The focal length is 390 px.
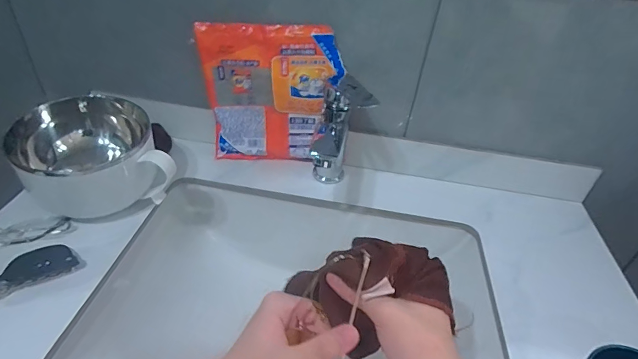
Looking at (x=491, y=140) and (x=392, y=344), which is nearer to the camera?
(x=392, y=344)

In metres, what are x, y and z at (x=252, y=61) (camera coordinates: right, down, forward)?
(-0.093, -0.164, 0.538)

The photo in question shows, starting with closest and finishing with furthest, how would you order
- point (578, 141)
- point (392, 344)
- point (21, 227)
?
1. point (392, 344)
2. point (21, 227)
3. point (578, 141)

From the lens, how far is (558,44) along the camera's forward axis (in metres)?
0.490

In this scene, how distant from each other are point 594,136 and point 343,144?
0.361 metres

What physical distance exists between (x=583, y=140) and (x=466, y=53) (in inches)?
8.79

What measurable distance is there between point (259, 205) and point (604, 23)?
530mm

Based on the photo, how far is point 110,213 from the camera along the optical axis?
0.500m

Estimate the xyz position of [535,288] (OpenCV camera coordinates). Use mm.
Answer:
(263, 133, 468)

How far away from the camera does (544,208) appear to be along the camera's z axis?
0.590 metres

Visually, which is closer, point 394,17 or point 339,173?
point 394,17

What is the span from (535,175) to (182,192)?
0.543 metres

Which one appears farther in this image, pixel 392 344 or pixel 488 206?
pixel 488 206

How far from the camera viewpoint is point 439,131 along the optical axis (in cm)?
58.6

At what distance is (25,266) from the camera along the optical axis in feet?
1.439

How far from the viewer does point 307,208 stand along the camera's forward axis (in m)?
0.673

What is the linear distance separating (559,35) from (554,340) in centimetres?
36.3

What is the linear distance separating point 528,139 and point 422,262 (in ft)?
1.170

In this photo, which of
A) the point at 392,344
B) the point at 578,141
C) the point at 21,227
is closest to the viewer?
the point at 392,344

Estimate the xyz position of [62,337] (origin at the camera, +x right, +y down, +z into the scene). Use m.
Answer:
(-0.258, 0.159, 0.388)

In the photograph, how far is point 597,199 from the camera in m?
0.598

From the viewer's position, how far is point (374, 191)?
58.9 cm

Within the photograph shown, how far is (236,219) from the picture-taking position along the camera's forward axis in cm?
61.8
